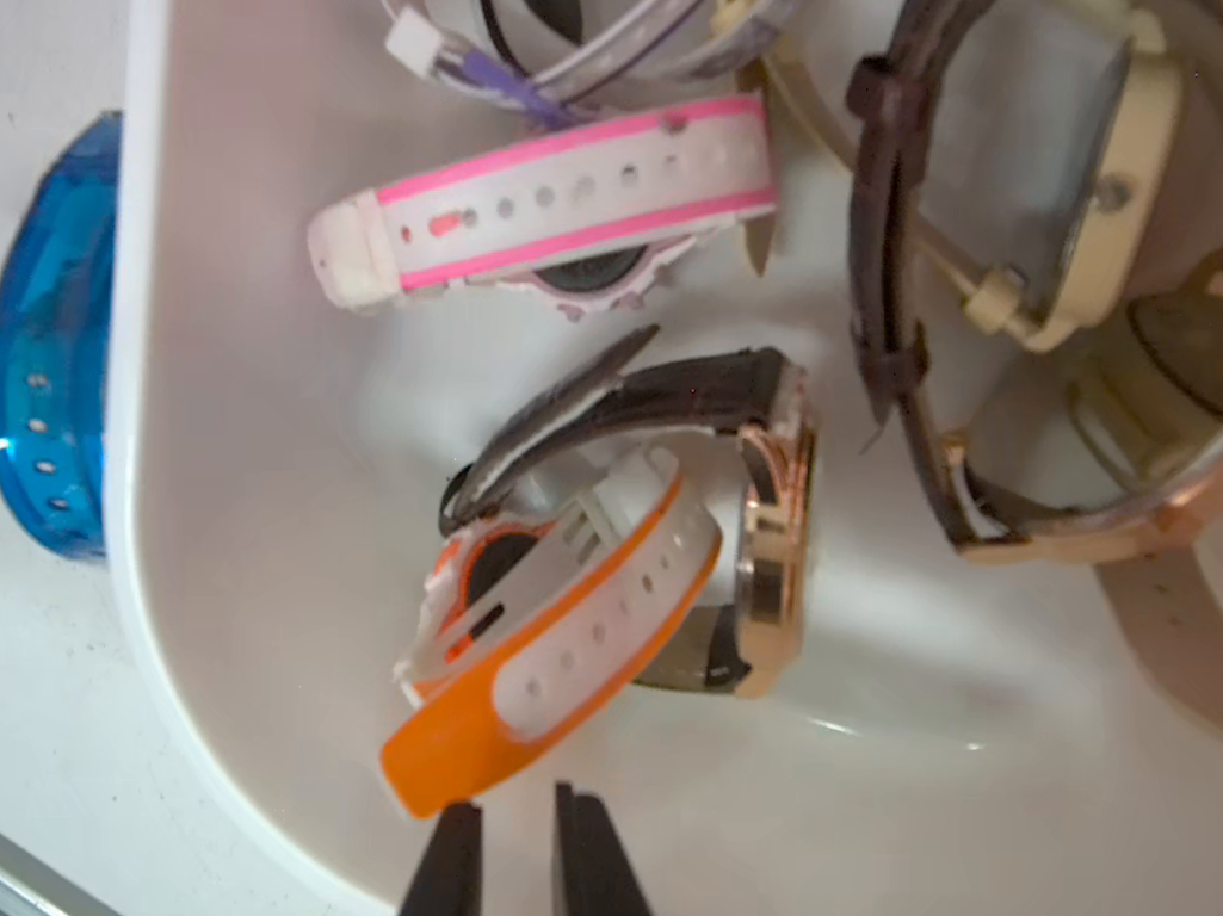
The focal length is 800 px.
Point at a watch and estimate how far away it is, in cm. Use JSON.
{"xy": [562, 216], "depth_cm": 10.3}
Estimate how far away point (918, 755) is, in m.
0.14
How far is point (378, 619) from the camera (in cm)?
14.2
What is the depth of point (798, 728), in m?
0.14
